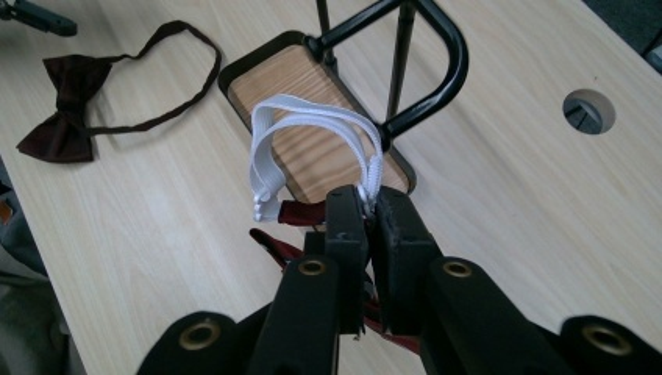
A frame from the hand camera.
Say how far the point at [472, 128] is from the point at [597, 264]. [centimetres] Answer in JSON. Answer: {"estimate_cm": 16.2}
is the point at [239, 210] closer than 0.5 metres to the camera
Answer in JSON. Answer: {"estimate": true}
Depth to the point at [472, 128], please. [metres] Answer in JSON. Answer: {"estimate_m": 0.332}
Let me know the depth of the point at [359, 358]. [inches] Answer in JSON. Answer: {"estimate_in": 11.2}
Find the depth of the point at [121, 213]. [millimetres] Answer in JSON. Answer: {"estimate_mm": 322}
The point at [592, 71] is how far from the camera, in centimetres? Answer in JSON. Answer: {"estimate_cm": 34.4}
